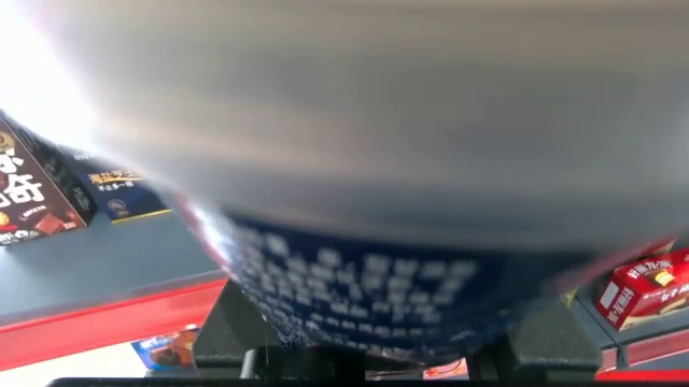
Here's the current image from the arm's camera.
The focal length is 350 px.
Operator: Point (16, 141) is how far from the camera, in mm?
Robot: 323 mm
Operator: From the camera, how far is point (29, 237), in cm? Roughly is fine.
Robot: 37 cm
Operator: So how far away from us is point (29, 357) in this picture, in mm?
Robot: 306 mm
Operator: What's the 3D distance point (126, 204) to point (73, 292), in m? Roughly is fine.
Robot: 0.10 m
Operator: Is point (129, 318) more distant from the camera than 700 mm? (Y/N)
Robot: N
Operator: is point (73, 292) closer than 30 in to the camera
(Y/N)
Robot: Y
